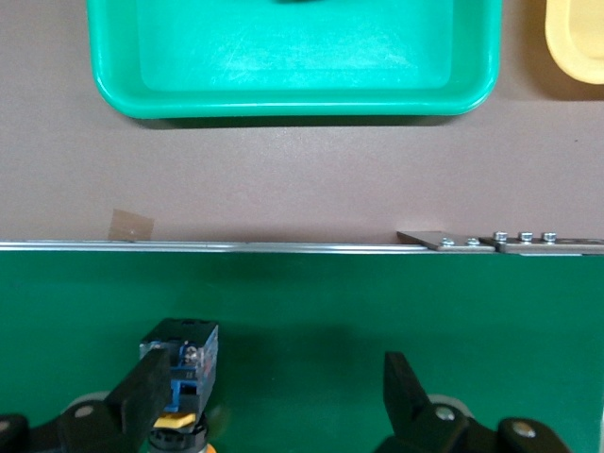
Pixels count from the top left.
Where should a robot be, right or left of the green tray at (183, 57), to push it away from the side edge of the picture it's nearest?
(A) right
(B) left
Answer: (B)
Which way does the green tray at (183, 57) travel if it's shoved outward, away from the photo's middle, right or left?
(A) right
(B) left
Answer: (B)
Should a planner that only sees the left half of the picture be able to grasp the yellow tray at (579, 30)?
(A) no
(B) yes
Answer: (A)
